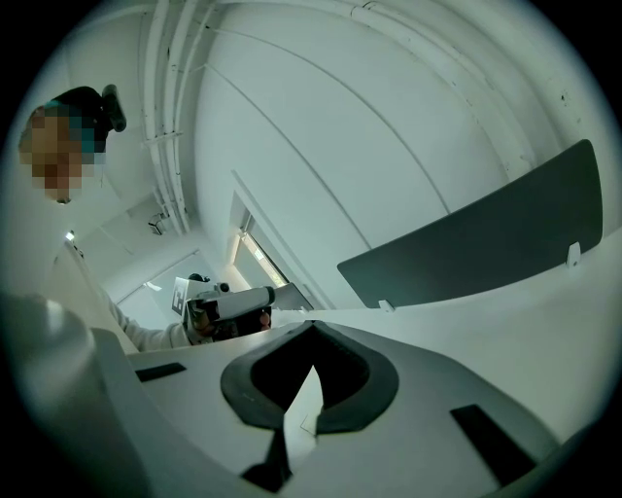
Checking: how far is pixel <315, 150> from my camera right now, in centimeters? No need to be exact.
49
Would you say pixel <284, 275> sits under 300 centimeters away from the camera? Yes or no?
yes
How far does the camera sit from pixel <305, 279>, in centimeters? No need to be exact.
93
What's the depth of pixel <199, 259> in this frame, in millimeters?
2335
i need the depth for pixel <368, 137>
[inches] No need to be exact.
14
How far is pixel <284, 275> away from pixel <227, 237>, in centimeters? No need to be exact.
80
